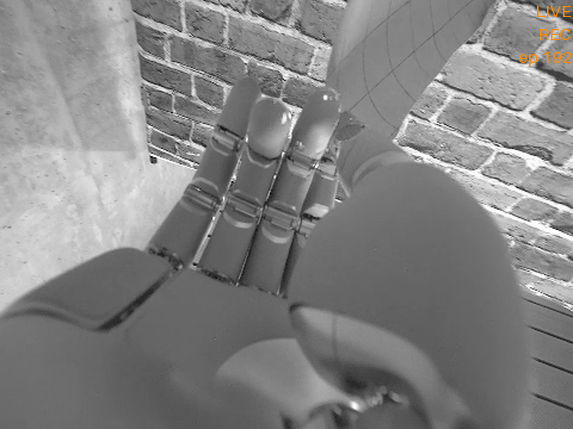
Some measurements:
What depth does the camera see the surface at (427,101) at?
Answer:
56.4 cm
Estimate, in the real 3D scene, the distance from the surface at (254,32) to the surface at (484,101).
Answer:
47.8 cm
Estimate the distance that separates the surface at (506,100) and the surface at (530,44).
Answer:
8.8 cm
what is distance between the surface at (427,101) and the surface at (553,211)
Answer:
41.1 cm
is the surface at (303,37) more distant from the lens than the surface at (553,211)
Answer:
nope
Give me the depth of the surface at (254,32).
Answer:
56.4 cm
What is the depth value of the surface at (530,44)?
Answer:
47.0 cm
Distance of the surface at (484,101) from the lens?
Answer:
54.0 cm
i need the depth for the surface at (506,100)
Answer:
53.0 cm
